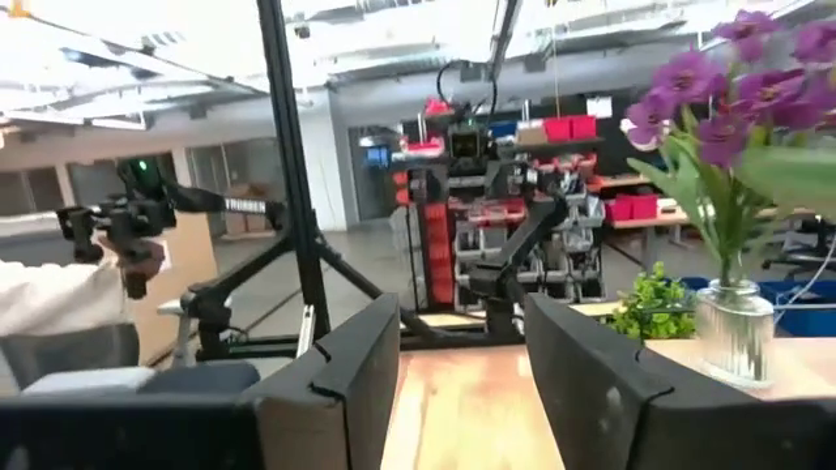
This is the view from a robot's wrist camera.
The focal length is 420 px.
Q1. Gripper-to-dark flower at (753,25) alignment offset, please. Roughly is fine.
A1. 206 mm to the right / 90 mm up.

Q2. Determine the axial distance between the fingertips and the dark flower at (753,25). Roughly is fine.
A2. ~207 mm.

